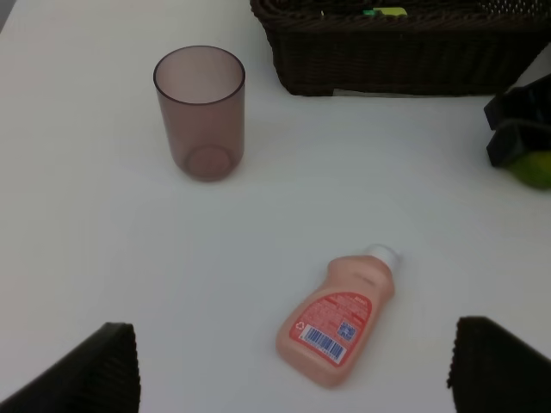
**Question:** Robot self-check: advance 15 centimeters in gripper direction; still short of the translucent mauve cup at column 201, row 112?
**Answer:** Yes

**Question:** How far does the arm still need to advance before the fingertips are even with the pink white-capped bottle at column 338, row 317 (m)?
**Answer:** 0.20 meters

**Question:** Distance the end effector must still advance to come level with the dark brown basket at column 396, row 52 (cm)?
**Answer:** 39 centimeters

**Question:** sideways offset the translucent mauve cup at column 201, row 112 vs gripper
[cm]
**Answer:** Left by 6 centimeters

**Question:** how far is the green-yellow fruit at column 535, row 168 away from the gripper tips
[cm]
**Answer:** 39 centimeters

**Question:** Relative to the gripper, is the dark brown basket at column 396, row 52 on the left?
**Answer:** No

